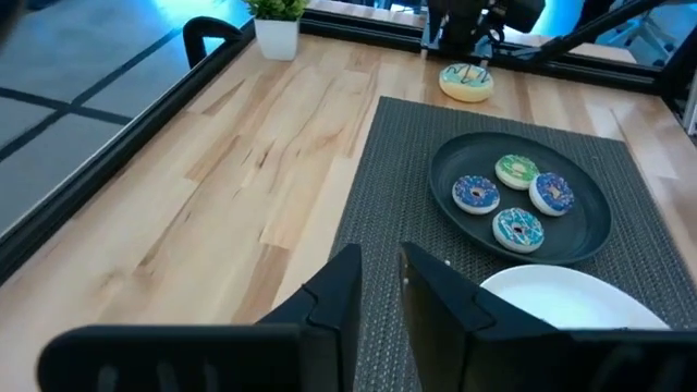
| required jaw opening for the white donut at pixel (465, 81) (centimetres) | 8.1 |
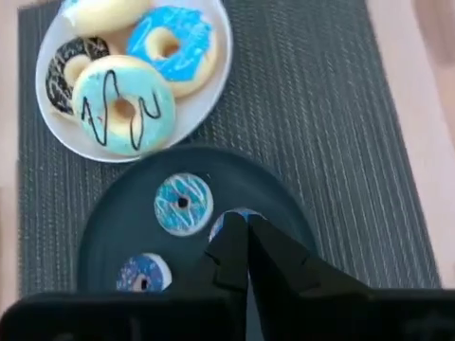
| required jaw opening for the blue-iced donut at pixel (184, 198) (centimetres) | 4.7 |
